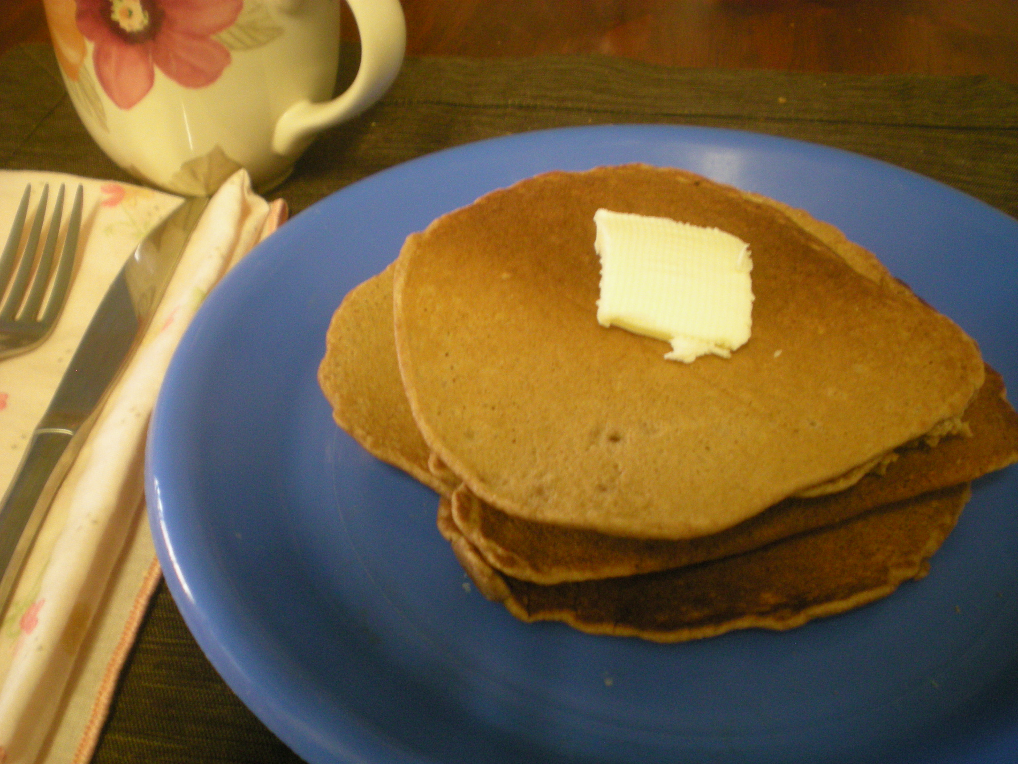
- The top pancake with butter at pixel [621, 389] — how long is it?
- It's about 126 millimetres long.
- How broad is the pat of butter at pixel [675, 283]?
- That'd be about 28 millimetres.
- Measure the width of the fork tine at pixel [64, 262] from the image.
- Probably around 5 millimetres.
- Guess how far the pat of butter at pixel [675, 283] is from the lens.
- 192 millimetres.
